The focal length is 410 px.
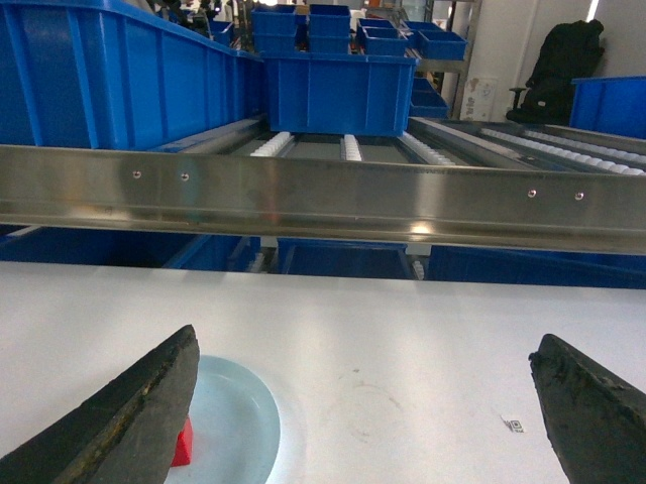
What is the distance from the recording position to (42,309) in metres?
0.496

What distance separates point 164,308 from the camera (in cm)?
50.8

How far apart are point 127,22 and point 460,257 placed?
731mm

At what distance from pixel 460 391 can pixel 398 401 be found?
0.070 metres

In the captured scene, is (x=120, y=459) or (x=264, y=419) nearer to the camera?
(x=120, y=459)

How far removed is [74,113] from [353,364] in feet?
1.394

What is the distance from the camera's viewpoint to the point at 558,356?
0.090 metres

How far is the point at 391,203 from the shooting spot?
1.657 feet

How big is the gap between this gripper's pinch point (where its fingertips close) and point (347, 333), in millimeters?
393

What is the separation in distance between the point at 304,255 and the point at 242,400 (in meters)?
0.861

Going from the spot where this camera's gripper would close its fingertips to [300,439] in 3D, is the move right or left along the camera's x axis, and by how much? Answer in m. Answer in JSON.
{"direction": "left", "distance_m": 0.036}

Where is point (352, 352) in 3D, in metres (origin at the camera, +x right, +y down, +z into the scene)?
(0.025, 0.116, 0.460)

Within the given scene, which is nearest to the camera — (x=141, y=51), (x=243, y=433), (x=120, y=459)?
(x=120, y=459)

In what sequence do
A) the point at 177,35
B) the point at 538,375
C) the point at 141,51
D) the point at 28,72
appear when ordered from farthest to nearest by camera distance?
the point at 177,35, the point at 141,51, the point at 28,72, the point at 538,375

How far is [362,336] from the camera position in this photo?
1.591 ft

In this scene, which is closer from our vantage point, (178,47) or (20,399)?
(20,399)

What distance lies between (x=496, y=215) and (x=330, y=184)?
0.215 m

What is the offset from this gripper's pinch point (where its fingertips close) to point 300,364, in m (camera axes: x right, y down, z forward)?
(-0.042, 0.101, 0.337)

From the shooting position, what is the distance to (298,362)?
44.1 cm

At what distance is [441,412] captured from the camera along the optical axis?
394mm

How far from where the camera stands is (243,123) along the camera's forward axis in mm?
863

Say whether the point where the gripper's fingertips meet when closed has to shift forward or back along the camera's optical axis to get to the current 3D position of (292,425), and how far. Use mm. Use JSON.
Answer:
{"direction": "forward", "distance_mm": 270}

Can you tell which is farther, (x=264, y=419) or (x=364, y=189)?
(x=364, y=189)

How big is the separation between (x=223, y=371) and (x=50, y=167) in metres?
0.321

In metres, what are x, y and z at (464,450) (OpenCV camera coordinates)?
(0.120, 0.179, 0.360)

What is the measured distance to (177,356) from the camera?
8.4 cm

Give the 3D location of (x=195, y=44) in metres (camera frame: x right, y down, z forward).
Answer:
(-0.229, -0.348, 0.679)
